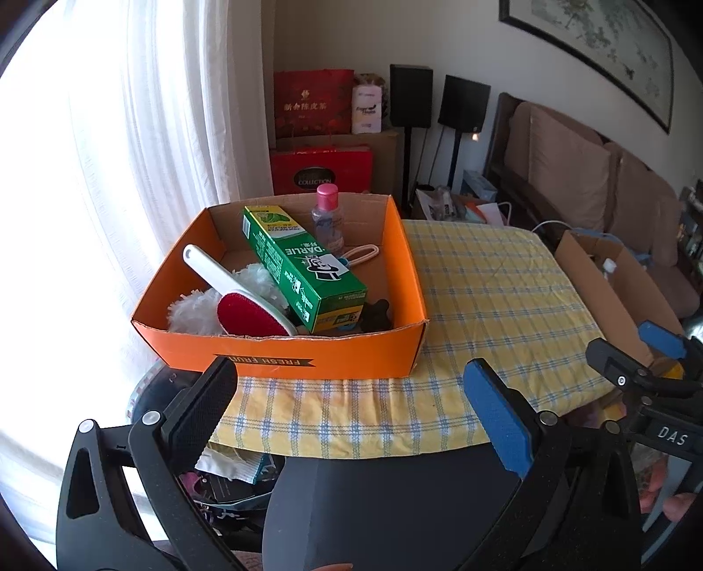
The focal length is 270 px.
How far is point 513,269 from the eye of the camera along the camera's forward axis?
409 mm

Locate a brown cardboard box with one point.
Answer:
(598,289)

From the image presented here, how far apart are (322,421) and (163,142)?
1.436 ft

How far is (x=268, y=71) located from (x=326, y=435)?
0.813 m

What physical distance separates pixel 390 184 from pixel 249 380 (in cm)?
76.7

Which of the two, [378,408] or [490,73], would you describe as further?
[490,73]

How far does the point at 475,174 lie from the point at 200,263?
1205mm

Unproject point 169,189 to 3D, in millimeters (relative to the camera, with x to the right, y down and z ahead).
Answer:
(-294, -154, 355)

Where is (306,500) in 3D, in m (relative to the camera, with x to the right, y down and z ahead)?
(-0.041, 0.211, 0.199)

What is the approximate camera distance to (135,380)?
36.5cm

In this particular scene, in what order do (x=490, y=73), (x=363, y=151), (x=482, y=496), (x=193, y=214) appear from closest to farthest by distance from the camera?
(x=482, y=496)
(x=193, y=214)
(x=363, y=151)
(x=490, y=73)

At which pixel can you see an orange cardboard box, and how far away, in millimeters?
(290, 351), 218 millimeters

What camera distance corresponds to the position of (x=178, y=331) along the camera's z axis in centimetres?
25.2

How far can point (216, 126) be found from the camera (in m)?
0.333

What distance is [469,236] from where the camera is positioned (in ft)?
1.570

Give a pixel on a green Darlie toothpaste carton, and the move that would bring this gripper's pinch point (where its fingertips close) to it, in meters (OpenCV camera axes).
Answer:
(303, 268), offset (-0.043, -0.049, 0.129)

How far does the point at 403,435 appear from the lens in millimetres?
224

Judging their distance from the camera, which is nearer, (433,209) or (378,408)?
(378,408)

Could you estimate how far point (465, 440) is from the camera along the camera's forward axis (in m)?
0.220

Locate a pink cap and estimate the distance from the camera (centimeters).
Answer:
(327, 195), 32.2 centimeters

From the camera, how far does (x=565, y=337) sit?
0.300 metres
